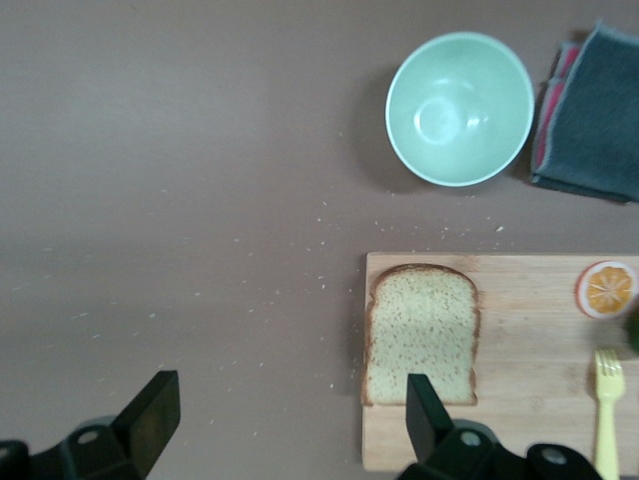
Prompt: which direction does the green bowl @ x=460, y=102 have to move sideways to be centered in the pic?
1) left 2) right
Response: 1)

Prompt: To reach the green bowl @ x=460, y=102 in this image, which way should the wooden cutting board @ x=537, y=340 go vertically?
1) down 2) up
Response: 2)

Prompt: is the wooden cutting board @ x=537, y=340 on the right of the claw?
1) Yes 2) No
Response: 1)

